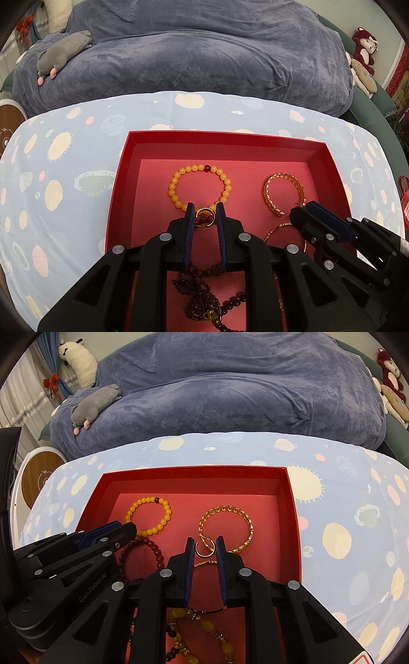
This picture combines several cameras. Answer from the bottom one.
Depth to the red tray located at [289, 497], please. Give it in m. about 0.130 m
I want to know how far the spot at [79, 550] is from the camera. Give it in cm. about 10.3 cm
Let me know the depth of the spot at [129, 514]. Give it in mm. about 200 mm
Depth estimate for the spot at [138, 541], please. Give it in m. about 0.177 m
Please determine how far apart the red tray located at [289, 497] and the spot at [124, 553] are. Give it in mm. about 192 mm
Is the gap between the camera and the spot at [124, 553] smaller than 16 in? yes
